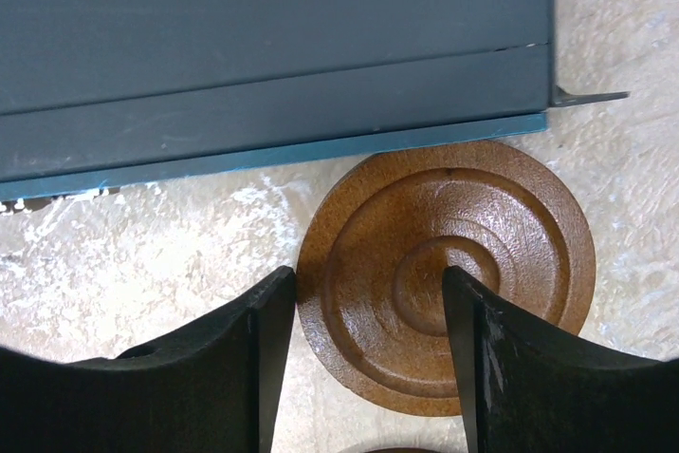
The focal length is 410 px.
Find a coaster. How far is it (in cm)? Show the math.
Position in the image: (434, 208)
Opposite edges: (315, 353), (564, 184)
Size in pixels = √((564 - 315)² + (353 - 184)²) = 301 px
True size ≈ 10.8 cm
Distance = focal length · true size / size in pixels = 410 · 10.8 / 301 = 14.7 cm
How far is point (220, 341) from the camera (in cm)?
8.1
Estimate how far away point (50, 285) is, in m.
0.16
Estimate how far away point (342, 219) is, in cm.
14.2
